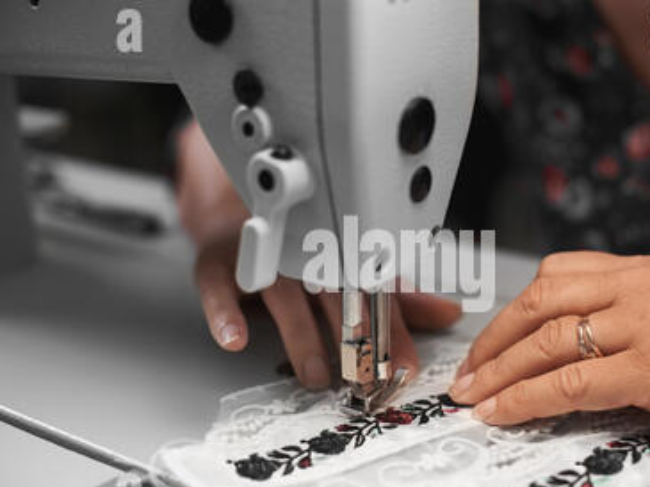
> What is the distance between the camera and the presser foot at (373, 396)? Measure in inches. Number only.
22.6
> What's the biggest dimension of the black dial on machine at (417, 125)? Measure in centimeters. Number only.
2.2
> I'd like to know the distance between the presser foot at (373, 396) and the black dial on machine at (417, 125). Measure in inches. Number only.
4.8
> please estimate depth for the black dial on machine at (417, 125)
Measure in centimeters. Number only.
51.8
